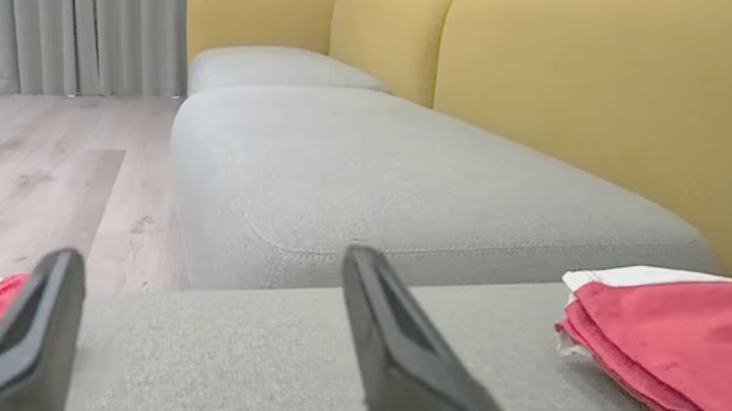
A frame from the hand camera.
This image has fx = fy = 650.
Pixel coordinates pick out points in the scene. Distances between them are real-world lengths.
As the crow flies, point (x=317, y=395) to point (x=395, y=182) is 19.8 inches.
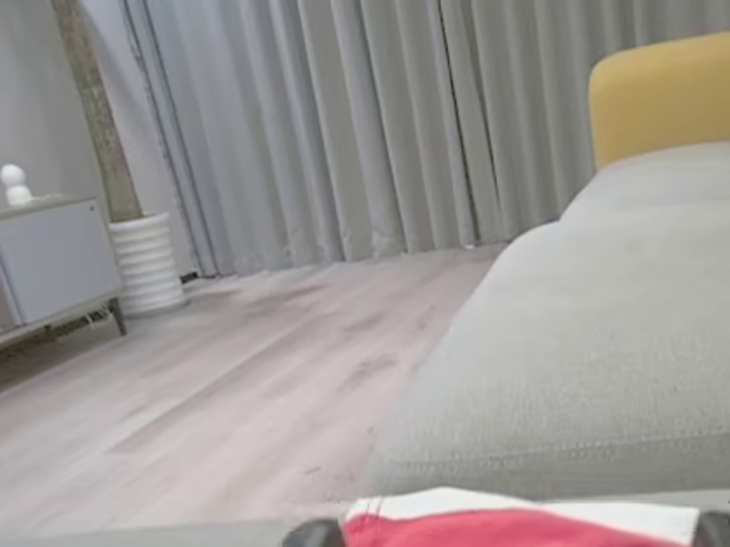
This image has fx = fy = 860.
As the crow flies, point (x=551, y=380) to point (x=274, y=81) is 137.9 inches.
